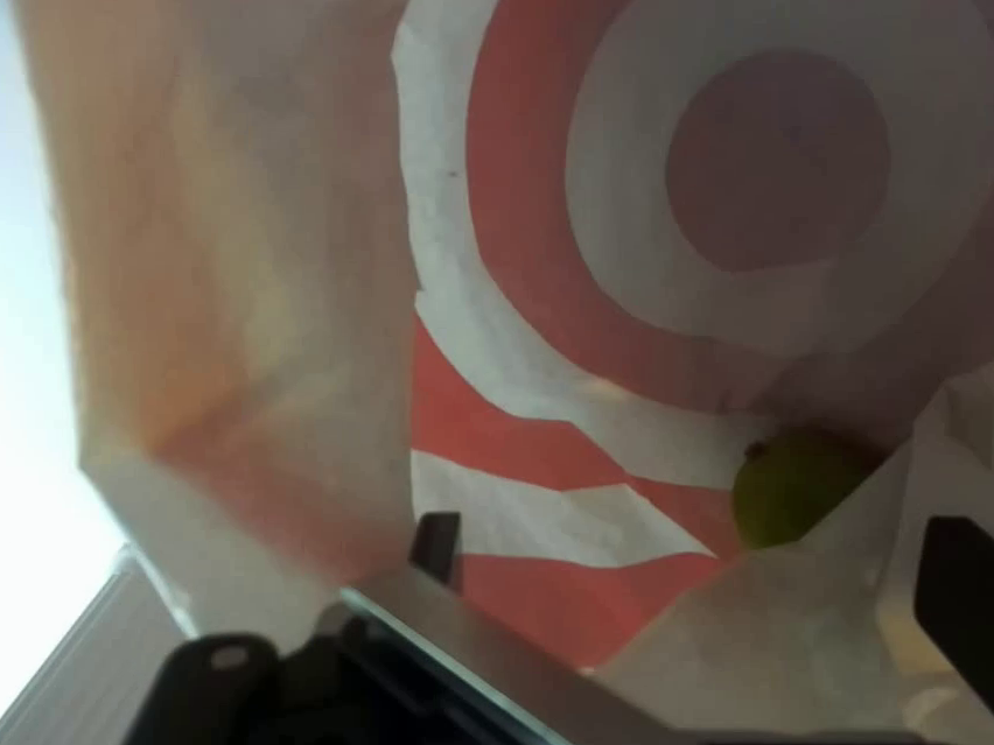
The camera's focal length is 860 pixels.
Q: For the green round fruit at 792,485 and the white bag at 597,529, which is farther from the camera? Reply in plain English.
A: The white bag is deeper.
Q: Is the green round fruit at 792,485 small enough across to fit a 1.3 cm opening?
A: No
